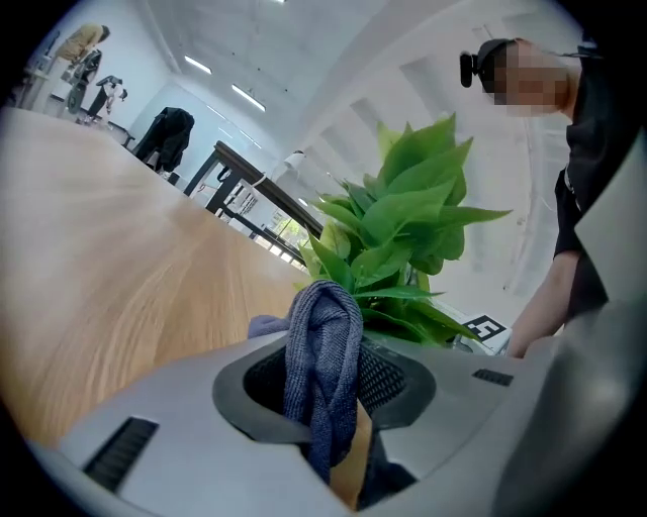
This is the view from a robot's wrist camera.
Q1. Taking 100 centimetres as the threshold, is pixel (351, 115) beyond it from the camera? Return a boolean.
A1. true

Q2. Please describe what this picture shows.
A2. The picture shows a wide-angle view from a gripper with a blue-grey cloth at its jaws, beside a wooden surface and a green leafy plant, with a person in dark clothing on the right of a bright white room.

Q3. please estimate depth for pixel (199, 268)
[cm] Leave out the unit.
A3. 21

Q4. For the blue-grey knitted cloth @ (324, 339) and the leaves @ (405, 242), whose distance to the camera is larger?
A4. leaves

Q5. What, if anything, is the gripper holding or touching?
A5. A blue-grey cloth

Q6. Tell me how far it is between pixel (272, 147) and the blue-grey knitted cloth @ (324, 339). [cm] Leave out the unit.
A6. 526

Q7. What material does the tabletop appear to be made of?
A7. Wood

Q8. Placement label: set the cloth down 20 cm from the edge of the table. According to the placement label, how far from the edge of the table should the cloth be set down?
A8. The label states that the cloth should be set down 20 cm from the edge of the table.

